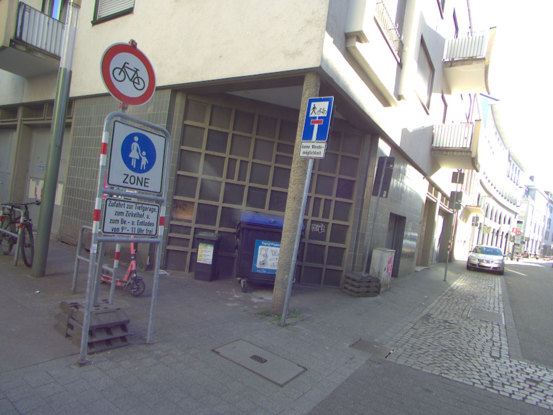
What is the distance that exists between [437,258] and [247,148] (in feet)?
54.5

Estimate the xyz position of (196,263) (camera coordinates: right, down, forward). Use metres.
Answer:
(-1.67, 1.12, 7.18)

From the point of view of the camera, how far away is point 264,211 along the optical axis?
7436 millimetres

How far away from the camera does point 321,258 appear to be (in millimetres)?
7750

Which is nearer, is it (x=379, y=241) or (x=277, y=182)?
(x=277, y=182)

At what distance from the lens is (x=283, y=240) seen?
6358 millimetres

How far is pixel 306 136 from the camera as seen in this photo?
4.95 m

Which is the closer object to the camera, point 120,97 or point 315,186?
point 120,97

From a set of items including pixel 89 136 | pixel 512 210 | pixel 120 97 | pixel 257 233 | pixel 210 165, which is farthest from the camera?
pixel 512 210

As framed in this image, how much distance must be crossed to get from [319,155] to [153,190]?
2.34 m

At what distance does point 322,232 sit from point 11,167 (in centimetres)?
1150

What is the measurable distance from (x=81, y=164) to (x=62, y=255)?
241 centimetres

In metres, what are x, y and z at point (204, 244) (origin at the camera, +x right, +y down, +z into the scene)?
(-1.42, 0.70, 6.72)

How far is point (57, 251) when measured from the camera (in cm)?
784

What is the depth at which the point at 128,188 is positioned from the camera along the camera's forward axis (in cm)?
322

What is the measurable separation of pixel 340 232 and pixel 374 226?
78cm

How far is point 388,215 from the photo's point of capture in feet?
30.0

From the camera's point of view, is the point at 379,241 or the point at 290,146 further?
the point at 379,241

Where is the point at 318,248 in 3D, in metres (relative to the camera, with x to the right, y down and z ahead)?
(0.96, 0.90, 7.72)

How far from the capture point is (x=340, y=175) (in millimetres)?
7790

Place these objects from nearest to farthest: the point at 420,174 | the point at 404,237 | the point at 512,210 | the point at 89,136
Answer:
the point at 89,136
the point at 404,237
the point at 420,174
the point at 512,210

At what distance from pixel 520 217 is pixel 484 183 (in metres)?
43.9

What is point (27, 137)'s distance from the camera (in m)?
11.3
